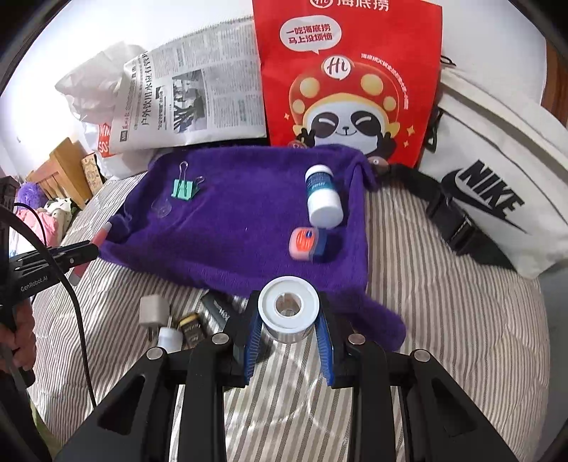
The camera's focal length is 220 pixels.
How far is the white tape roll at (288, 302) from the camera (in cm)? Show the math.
Physical span: about 2.7 cm
Edge pixels: (262, 320), (317, 296)
Apparent span = sqrt((317 - 262)^2 + (320 - 296)^2) = 60 px
Depth = focal length * physical span / apparent span = 220 * 2.7 / 60 = 9.9 cm
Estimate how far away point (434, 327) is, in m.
0.160
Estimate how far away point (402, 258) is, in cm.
21.1
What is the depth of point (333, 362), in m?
0.066
